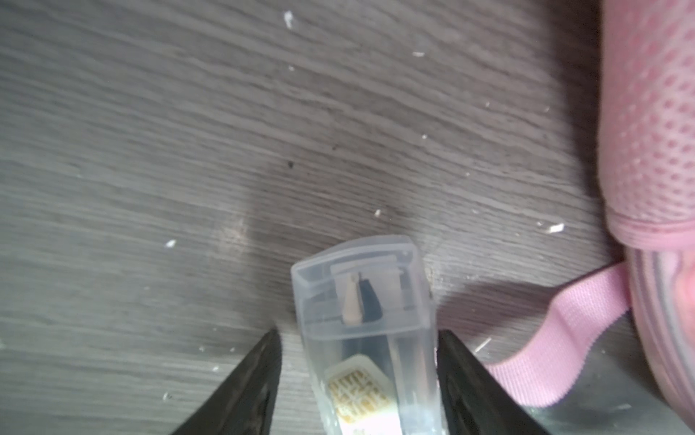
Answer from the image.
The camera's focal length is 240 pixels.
### how far do the fingers have to go forward to get to the pink strap at [573, 318]
~0.010 m

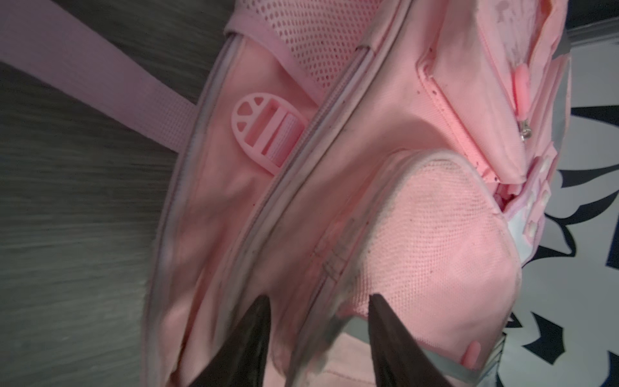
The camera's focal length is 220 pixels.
### how far do the fingers have to go forward to get to the bag at [366, 114]
~0.037 m

